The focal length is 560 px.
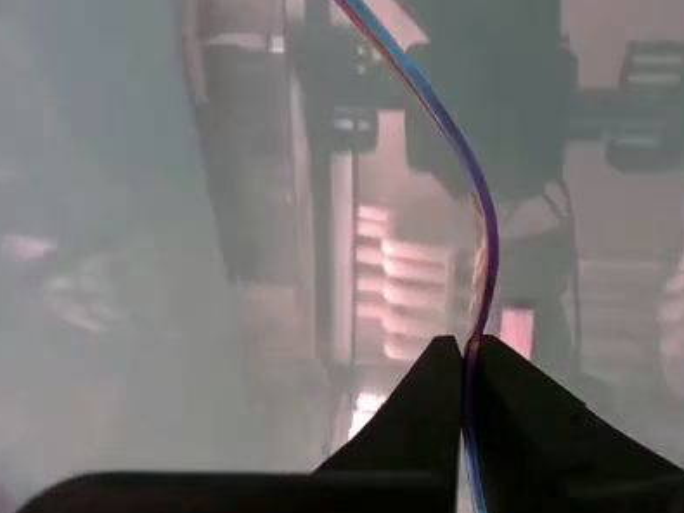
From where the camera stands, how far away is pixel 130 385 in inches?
7.84

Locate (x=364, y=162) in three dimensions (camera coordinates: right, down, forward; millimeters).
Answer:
(6, -23, 140)

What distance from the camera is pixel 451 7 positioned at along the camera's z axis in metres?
0.121

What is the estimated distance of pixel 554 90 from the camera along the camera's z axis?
0.124 m

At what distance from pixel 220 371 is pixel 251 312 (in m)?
0.028

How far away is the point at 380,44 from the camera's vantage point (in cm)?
12.7

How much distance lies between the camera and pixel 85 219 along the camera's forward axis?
17.2 cm

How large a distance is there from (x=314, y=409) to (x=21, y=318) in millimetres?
100

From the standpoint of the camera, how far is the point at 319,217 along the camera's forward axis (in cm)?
15.0

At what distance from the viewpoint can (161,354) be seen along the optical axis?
0.621ft

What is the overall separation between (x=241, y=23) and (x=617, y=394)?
5.73 inches

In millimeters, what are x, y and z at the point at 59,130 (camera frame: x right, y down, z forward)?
(-75, -34, 160)

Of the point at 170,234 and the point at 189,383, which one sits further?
the point at 189,383

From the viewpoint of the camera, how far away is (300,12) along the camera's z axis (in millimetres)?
128

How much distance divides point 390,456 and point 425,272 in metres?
0.094

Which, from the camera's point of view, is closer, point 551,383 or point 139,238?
point 551,383

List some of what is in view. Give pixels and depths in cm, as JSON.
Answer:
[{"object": "blue fork", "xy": [490, 234], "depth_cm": 14.2}]

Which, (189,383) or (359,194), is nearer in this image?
(359,194)
